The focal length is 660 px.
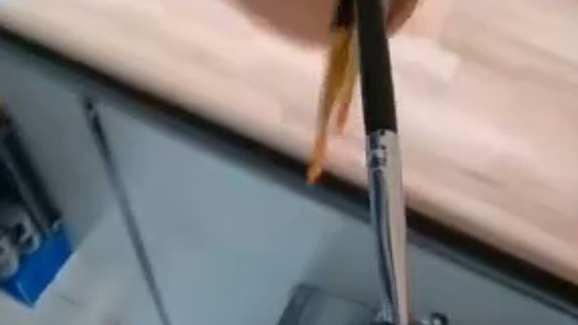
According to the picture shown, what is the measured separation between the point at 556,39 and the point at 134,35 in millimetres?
294

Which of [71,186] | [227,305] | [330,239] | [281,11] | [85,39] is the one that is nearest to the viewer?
[281,11]

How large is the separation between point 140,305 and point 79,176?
1412 millimetres

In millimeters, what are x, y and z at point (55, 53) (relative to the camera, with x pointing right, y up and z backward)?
(-185, 85, -552)

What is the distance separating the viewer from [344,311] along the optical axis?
277.7 cm

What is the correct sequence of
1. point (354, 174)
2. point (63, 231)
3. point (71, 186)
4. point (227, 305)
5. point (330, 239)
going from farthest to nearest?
point (63, 231) > point (227, 305) > point (71, 186) > point (330, 239) > point (354, 174)

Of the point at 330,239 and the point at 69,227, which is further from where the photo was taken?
the point at 69,227

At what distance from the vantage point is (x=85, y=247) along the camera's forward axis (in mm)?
3778

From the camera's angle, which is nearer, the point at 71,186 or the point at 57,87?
the point at 57,87

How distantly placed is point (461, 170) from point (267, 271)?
97.87 inches

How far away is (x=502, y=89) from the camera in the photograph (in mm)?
353

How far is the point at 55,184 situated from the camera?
3.248m

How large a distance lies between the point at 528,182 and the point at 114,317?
4631mm

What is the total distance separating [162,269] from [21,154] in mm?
885

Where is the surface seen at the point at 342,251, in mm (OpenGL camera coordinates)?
(201, -333, -2410)

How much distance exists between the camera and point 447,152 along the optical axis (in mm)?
413

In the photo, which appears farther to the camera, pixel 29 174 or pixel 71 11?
pixel 29 174

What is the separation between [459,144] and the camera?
40.1cm

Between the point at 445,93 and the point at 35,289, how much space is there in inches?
147.54

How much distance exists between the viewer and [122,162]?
2.735 m

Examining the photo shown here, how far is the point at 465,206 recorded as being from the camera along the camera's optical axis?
0.444 m

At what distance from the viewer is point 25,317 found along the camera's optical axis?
523.8 centimetres

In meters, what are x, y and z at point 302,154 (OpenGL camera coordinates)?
(0.011, 0.005, -0.496)
